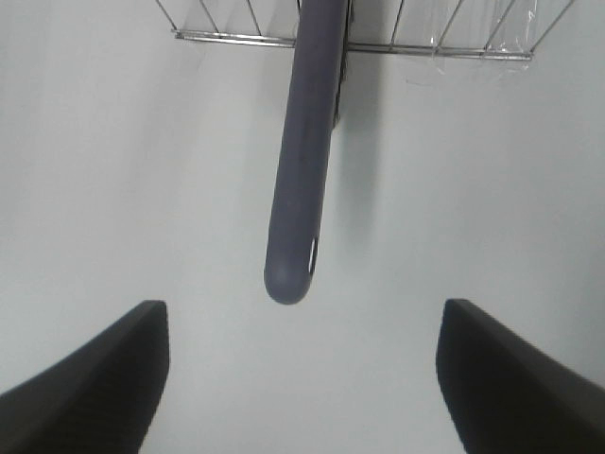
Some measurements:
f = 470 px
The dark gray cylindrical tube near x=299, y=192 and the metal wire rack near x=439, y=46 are 0.216 metres apart.
